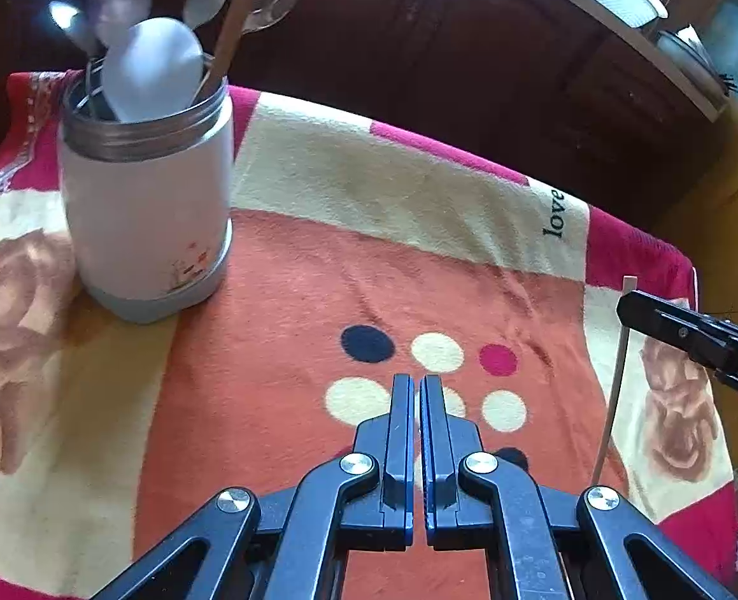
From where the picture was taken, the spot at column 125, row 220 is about 5.9in away.
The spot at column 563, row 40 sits 27.7in from the camera.
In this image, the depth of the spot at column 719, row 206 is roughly 29.7in.
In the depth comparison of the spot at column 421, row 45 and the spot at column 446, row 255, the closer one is the spot at column 446, row 255.
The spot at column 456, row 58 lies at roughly 31.5in from the camera.
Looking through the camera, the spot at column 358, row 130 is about 11.6in away.
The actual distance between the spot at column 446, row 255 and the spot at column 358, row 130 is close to 4.9in.
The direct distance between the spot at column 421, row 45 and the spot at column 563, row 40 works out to 13.7in.
